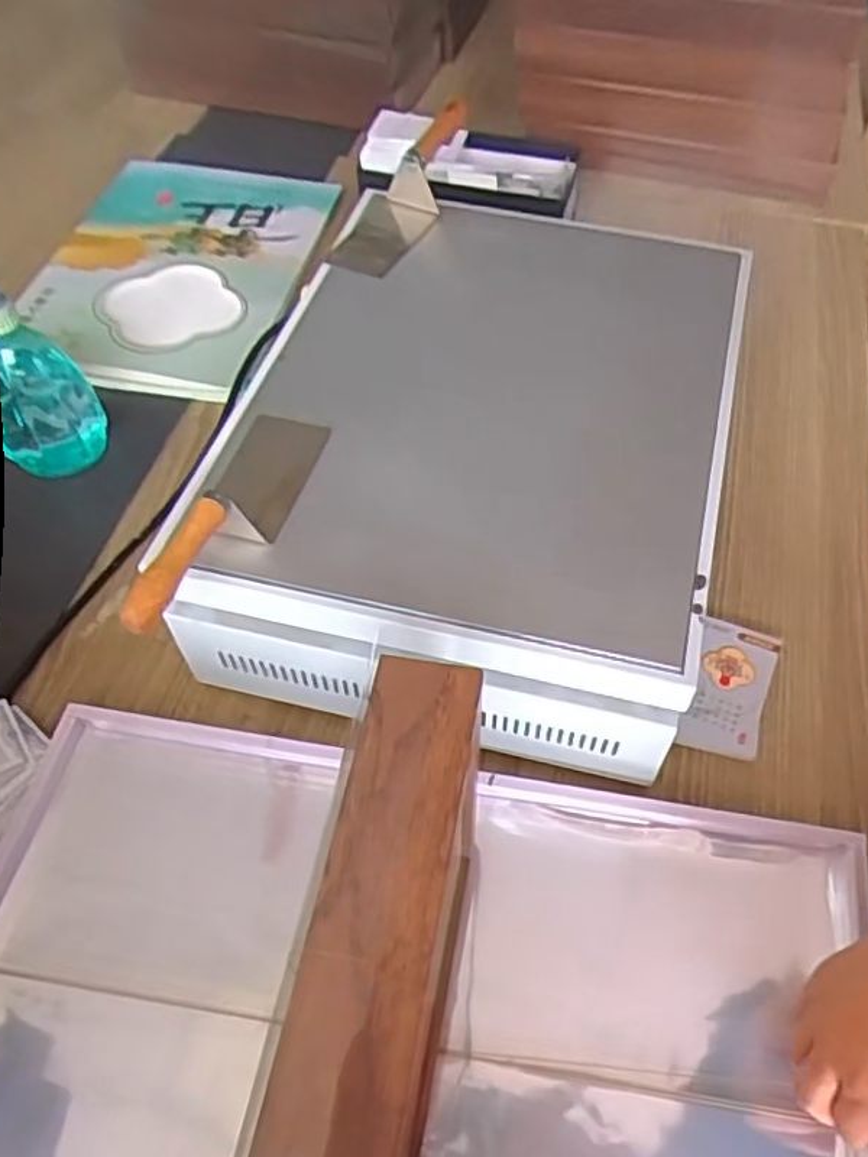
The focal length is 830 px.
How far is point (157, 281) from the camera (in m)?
0.78
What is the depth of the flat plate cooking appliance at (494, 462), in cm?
60.2
